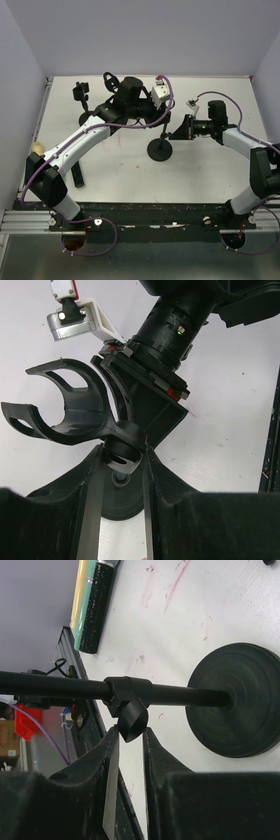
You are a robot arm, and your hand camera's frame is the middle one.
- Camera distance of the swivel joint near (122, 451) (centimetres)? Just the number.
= 12.6
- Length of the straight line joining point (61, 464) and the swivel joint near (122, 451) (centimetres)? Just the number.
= 30.6
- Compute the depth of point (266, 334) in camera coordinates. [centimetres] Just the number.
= 52.5
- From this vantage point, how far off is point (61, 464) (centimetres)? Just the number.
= 39.7
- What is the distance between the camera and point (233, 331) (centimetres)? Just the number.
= 51.9
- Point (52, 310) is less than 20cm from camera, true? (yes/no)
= no
